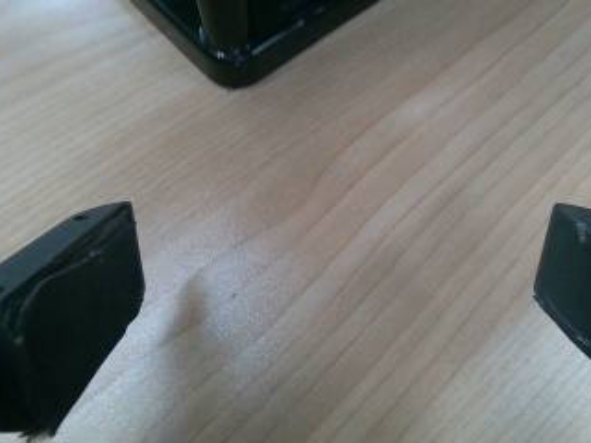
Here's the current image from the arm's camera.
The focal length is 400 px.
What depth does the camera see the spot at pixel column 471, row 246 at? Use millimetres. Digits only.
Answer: 123
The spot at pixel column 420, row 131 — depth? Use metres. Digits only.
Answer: 0.138
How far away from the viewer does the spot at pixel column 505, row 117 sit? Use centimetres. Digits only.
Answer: 14.0
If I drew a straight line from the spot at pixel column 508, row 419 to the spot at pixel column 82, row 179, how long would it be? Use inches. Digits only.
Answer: 5.7
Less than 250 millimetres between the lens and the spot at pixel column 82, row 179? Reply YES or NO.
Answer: YES.
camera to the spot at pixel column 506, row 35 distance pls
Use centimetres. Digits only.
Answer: 15.5
